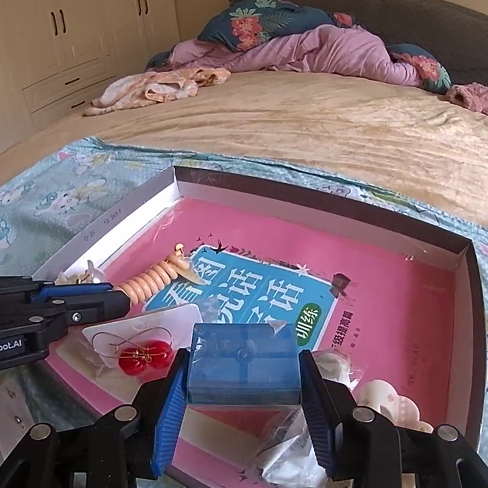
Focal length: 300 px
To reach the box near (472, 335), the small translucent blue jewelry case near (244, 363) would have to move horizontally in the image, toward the right.
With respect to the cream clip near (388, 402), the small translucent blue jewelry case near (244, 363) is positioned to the left in the frame.
